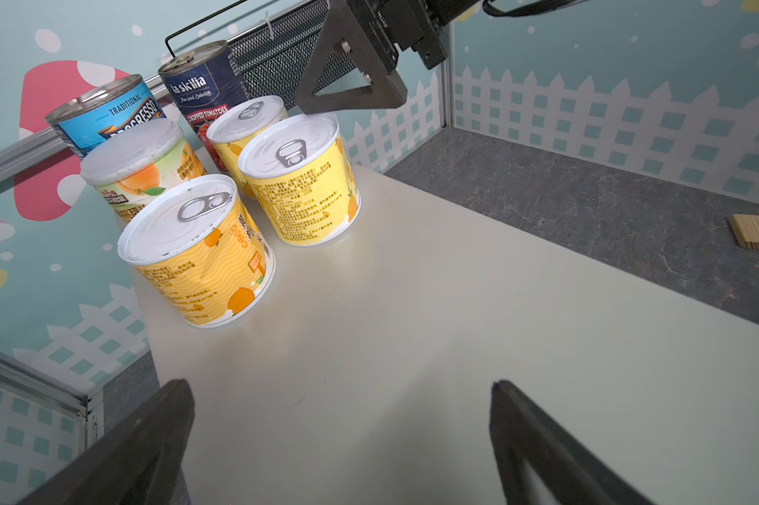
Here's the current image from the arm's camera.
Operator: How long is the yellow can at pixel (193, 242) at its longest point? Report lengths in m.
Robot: It's about 0.09 m long.
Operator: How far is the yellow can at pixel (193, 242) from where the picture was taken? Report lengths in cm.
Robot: That's 16 cm.
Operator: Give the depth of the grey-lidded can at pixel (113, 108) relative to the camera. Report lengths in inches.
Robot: The depth is 10 in.
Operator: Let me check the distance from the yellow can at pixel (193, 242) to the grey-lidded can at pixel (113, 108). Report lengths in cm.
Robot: Roughly 17 cm in a straight line.
